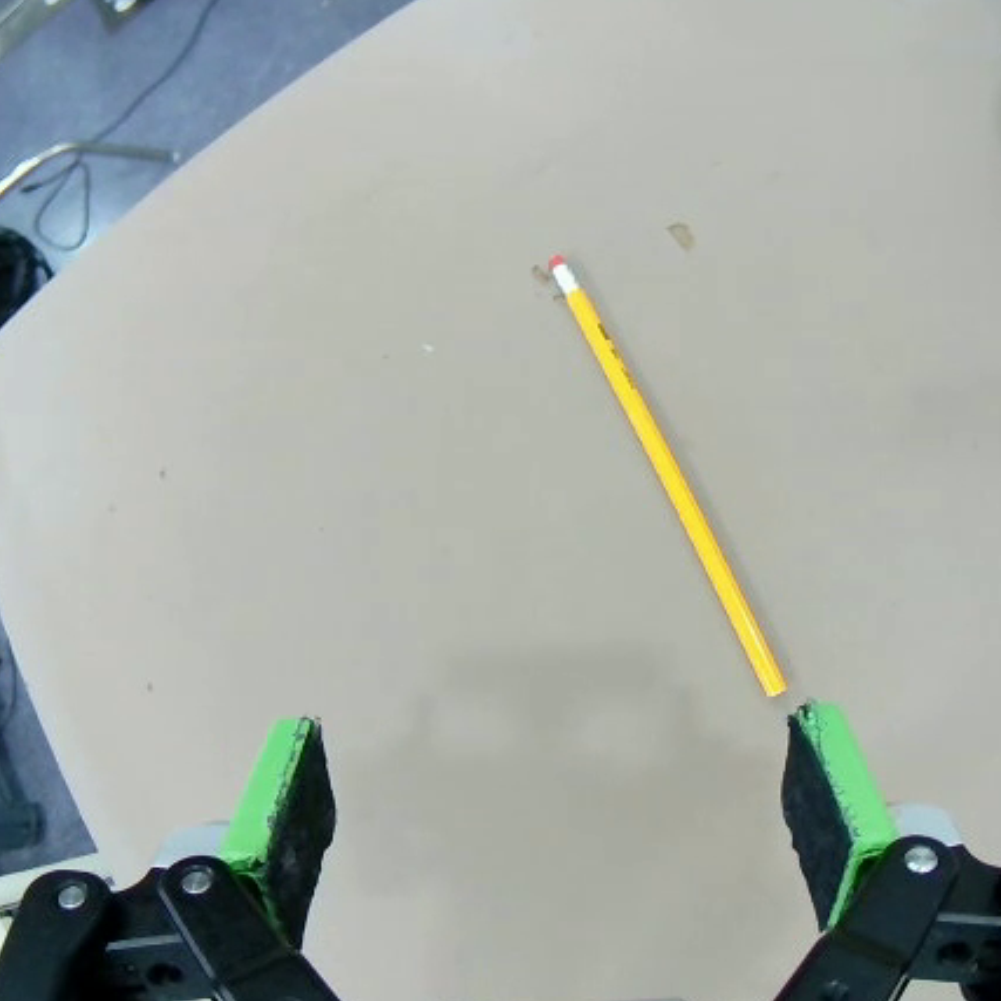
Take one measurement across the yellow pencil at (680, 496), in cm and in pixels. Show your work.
Physical span ~ 18.5 cm
Edges: (558, 255), (779, 693)
Span in the image = sqrt((779 - 558)**2 + (693 - 255)**2) = 491 px
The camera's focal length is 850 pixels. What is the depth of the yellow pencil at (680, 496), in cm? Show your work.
Distance = focal length * physical span / span in the image = 850 * 18.5 / 491 = 32.0 cm
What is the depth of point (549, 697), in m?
0.31
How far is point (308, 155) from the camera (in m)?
0.37
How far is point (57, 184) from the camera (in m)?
1.56
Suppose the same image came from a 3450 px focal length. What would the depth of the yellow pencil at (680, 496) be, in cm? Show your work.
Distance = focal length * physical span / span in the image = 3450 * 18.5 / 491 = 130.0 cm
